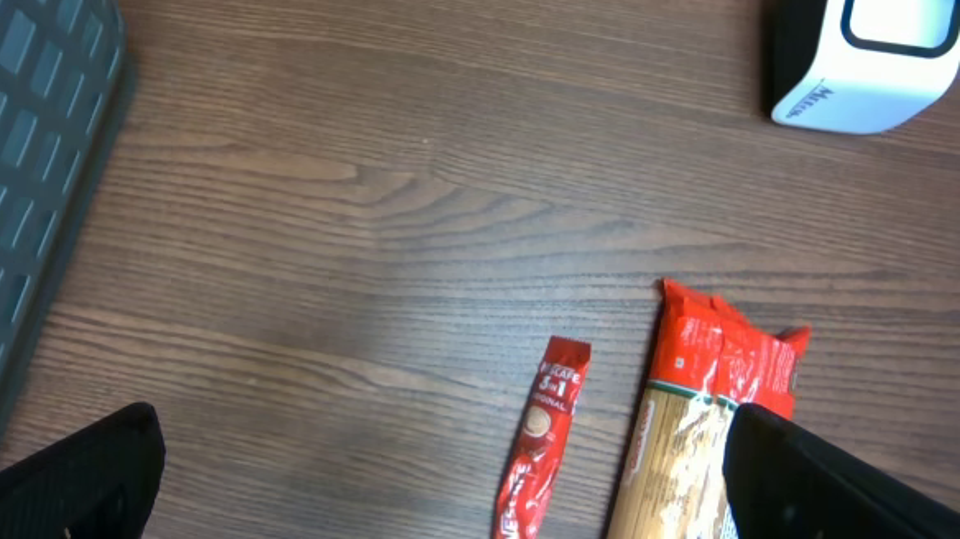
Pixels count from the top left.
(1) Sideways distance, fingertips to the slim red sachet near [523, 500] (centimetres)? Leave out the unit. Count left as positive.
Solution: -5.0
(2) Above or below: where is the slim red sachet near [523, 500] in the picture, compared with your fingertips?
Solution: below
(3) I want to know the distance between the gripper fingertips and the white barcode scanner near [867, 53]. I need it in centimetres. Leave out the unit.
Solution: 37.7
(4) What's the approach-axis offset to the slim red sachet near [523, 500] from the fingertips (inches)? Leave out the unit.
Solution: 5.5
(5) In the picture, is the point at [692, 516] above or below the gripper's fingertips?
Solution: below
